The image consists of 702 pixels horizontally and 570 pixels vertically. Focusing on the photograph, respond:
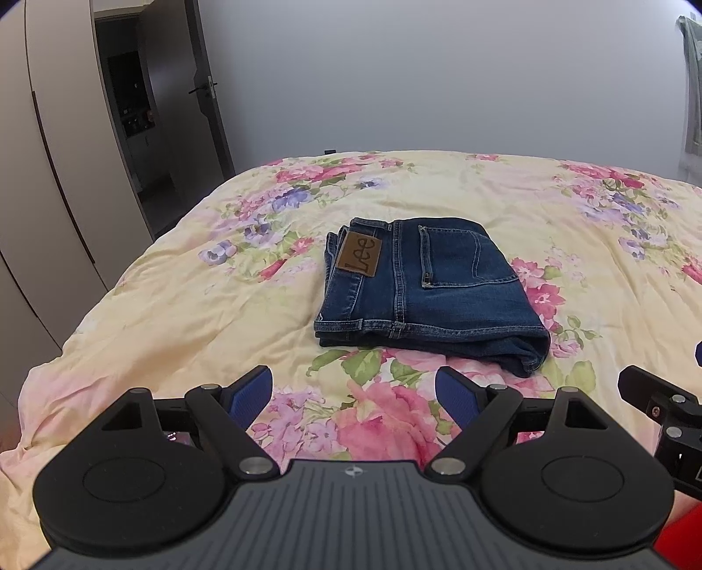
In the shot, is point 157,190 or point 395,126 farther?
point 157,190

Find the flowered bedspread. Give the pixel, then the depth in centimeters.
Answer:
(184, 307), 44.2 centimeters

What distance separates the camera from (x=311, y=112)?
76.87 inches

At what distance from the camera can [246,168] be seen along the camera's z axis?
2373 mm

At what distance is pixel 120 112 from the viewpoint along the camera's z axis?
3.059 m

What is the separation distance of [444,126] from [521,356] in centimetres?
183.8

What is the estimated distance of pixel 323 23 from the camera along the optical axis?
4.989ft

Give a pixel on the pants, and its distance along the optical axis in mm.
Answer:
(432, 292), 372 mm

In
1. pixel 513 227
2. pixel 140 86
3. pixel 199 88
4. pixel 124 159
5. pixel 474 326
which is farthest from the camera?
pixel 140 86

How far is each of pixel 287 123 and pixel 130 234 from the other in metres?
1.290

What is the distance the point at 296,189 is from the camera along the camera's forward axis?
0.749 metres

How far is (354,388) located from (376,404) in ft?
0.099

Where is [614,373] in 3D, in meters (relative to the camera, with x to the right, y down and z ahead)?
(0.303, 0.093, 0.278)

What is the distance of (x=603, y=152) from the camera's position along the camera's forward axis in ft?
4.732

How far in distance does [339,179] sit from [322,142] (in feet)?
4.991

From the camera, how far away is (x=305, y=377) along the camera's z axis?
0.339m

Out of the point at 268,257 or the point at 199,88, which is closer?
the point at 268,257

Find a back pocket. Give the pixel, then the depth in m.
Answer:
[465, 259], 0.436 m

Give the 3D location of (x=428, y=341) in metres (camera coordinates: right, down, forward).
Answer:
(0.082, 0.053, 0.343)

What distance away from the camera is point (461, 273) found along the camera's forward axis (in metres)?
0.412
